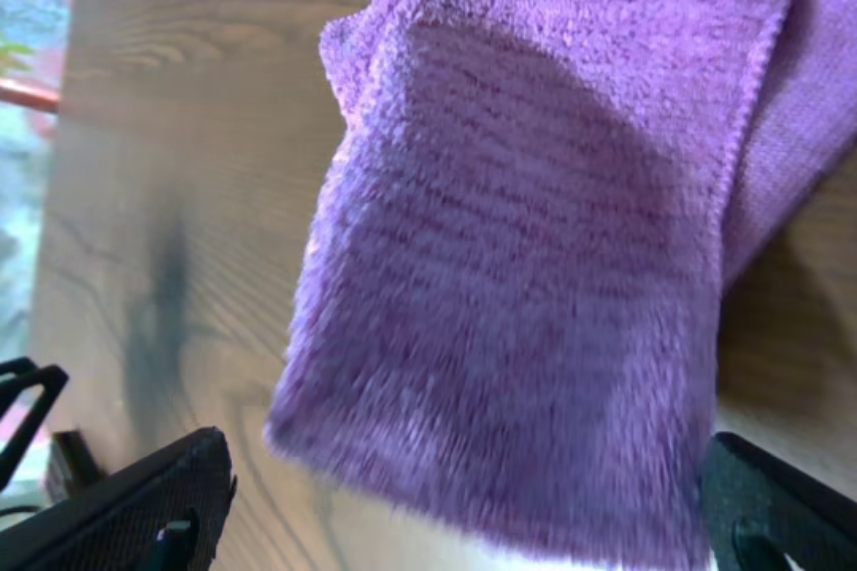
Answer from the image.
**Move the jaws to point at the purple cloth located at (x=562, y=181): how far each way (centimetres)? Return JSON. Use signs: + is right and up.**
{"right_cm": 2.5, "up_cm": 4.1}

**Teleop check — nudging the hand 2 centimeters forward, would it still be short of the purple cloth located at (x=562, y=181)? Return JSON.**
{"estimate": true}

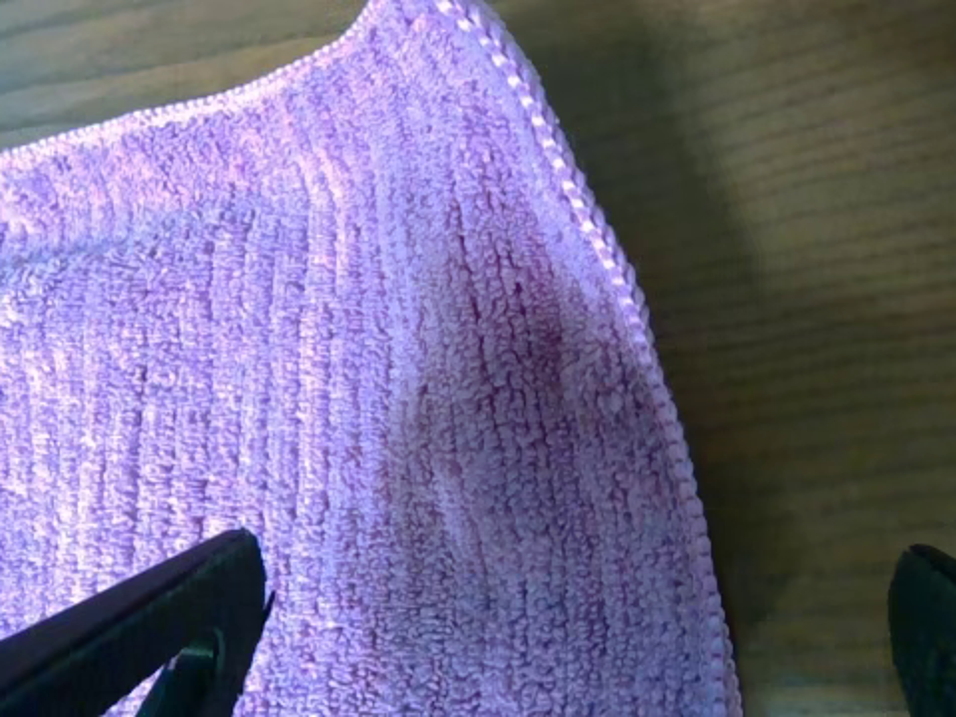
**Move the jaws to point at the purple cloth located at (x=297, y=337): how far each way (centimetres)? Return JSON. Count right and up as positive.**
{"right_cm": -5.8, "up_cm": 1.8}

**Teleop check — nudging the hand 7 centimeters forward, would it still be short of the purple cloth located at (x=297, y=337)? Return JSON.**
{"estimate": false}

